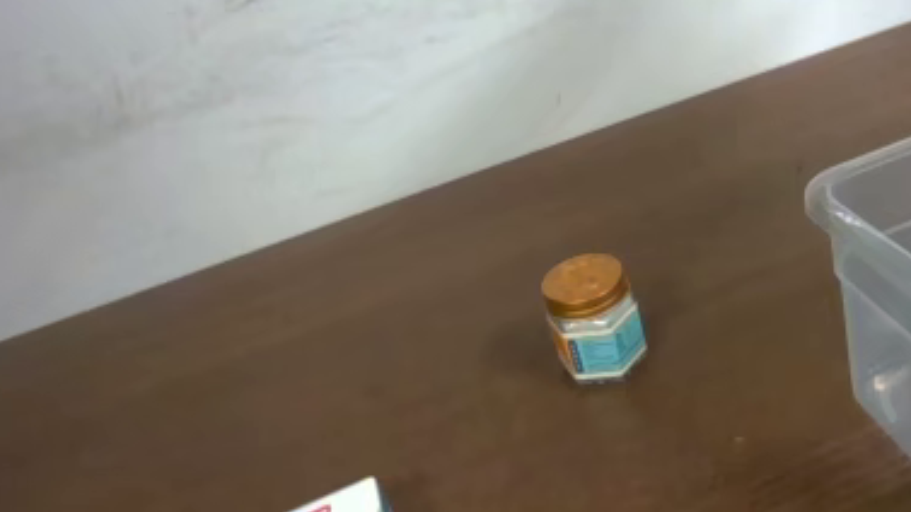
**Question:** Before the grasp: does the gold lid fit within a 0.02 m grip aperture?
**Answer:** Nope

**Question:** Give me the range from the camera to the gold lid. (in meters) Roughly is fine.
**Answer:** 0.37

